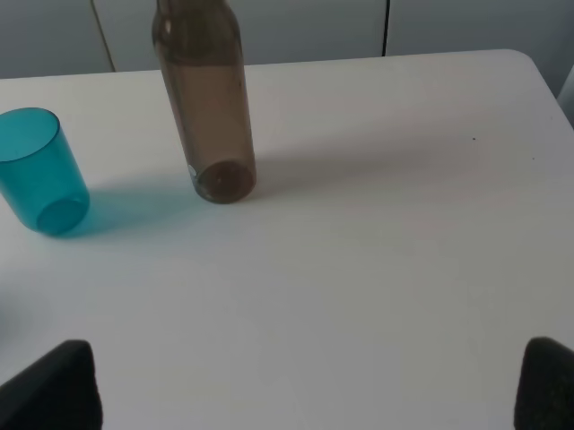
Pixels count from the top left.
The camera sees the cup located at (37, 170) at a depth of 42.7 cm.
Between the surface at (439, 179) and the bottle located at (203, 102), the more distant from the lens is the surface at (439, 179).
The surface at (51, 96) appears at a camera distance of 59.8 cm.
The distance from the camera to the surface at (312, 295) is 42.8 cm.
From where the picture was taken, the surface at (108, 356) is about 39.9 cm away.
In camera coordinates, the surface at (68, 323) has a depth of 41.8 cm.
The camera's distance to the surface at (179, 256) comes out to 45.5 cm.
